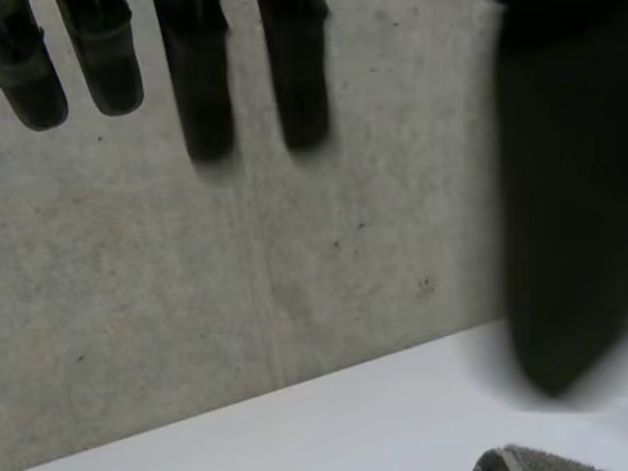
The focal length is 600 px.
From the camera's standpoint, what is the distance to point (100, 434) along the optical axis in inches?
24.90

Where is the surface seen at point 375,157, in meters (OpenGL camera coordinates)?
(0.073, 0.093, -0.730)

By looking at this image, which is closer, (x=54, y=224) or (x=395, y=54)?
(x=54, y=224)

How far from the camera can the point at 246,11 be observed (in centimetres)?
66.2

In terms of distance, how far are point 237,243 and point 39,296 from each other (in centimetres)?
21.4

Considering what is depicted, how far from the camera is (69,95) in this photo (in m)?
0.601

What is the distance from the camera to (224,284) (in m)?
0.673

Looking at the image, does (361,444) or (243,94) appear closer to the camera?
(361,444)

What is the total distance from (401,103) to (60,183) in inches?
15.67

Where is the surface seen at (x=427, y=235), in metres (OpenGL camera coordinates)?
(0.142, -0.001, -0.766)

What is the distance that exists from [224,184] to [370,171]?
178 millimetres

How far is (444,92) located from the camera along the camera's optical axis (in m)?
0.759

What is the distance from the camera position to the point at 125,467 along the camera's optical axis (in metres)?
0.579

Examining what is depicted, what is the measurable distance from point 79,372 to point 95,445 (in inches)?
3.34

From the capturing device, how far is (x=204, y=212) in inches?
25.95

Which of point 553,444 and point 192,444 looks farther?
point 192,444

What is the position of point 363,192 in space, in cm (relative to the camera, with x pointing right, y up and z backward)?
(5.8, 5.1, -72.8)

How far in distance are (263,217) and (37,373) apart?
0.958 ft

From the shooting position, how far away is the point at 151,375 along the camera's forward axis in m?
0.649

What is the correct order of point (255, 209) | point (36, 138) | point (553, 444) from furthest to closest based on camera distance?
1. point (255, 209)
2. point (36, 138)
3. point (553, 444)

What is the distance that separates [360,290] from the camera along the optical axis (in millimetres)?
737

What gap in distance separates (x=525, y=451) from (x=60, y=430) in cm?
48.5

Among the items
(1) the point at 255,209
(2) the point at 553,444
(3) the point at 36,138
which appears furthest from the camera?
(1) the point at 255,209
